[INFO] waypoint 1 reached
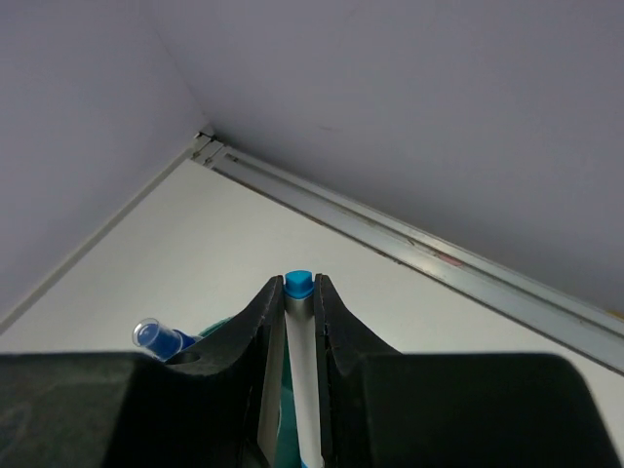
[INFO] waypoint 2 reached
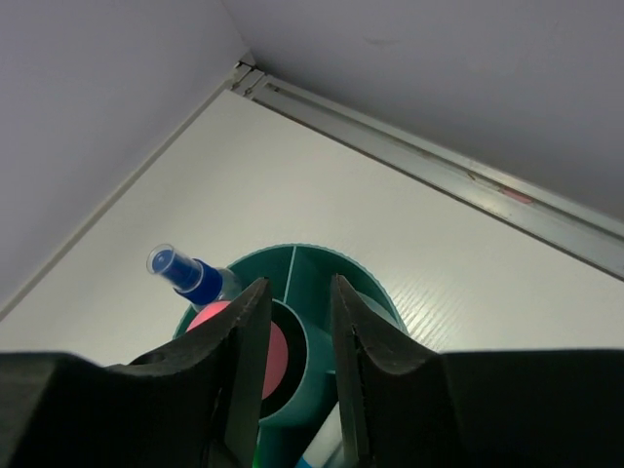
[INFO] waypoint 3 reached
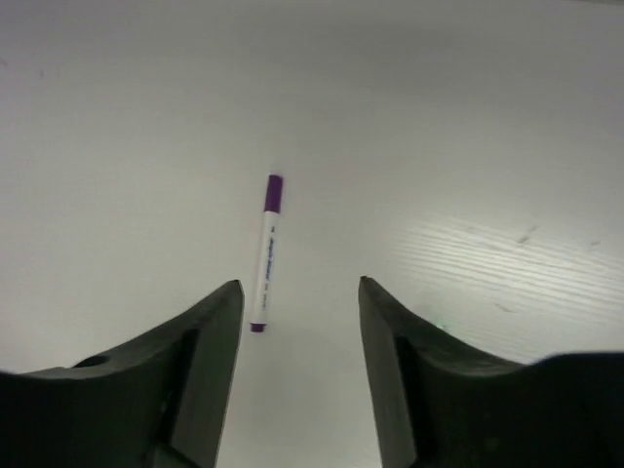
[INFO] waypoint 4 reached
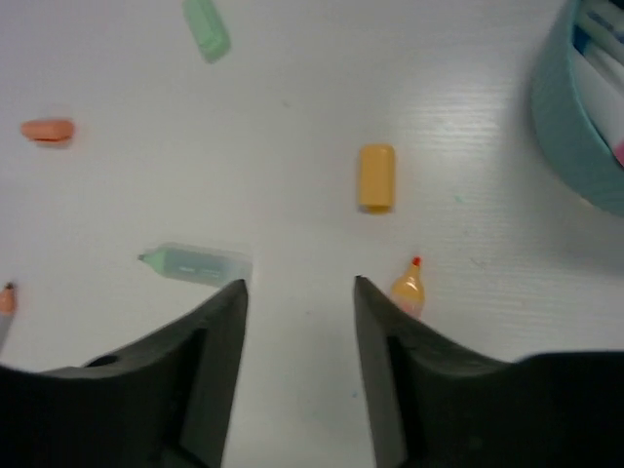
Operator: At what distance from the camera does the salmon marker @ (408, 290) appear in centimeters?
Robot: Looking through the camera, the salmon marker @ (408, 290) is about 25.5cm away.
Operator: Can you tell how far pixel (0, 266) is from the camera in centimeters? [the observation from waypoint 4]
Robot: The camera is separated from pixel (0, 266) by 38.4cm.
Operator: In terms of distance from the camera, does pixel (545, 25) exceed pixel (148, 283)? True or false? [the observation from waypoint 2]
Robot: False.
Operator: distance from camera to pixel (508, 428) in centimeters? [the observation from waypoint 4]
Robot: The camera sees pixel (508, 428) at a depth of 3.7cm.
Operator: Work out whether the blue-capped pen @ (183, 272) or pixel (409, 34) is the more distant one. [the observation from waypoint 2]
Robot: Comparing how far the blue-capped pen @ (183, 272) and pixel (409, 34) are from the camera, the farther is pixel (409, 34).
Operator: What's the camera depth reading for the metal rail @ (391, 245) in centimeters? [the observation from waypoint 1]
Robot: The metal rail @ (391, 245) appears at a camera distance of 40.8cm.
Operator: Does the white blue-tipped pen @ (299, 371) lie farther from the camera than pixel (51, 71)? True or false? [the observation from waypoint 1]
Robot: False.
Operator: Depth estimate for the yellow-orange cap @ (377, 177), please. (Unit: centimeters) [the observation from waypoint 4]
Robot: From the lens, the yellow-orange cap @ (377, 177) is about 25.0cm away.
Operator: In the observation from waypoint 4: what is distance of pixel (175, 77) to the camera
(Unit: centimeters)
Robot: Pixel (175, 77) sits 31.5cm from the camera.
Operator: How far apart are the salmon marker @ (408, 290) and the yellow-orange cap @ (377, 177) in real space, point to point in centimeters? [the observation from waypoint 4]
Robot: The straight-line distance between the salmon marker @ (408, 290) and the yellow-orange cap @ (377, 177) is 7.6cm.
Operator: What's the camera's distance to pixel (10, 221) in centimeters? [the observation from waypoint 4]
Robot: From where the picture was taken, pixel (10, 221) is about 37.8cm away.
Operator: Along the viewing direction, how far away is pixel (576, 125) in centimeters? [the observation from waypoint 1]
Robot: Pixel (576, 125) has a depth from the camera of 23.4cm.
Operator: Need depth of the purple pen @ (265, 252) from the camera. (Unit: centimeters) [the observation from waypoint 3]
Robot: The purple pen @ (265, 252) sits 30.0cm from the camera.
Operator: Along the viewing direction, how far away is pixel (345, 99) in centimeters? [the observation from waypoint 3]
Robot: The range from the camera to pixel (345, 99) is 30.9cm.
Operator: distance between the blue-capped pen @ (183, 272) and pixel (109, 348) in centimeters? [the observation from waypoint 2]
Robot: A string stretched from the blue-capped pen @ (183, 272) to pixel (109, 348) would measure 23.7cm.
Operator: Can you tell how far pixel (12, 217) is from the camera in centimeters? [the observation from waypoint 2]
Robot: The camera is separated from pixel (12, 217) by 44.9cm.
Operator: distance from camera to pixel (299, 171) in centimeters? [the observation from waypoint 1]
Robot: From where the picture was taken, pixel (299, 171) is about 51.5cm away.
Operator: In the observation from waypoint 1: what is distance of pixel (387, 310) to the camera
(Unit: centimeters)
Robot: The depth at pixel (387, 310) is 35.3cm.
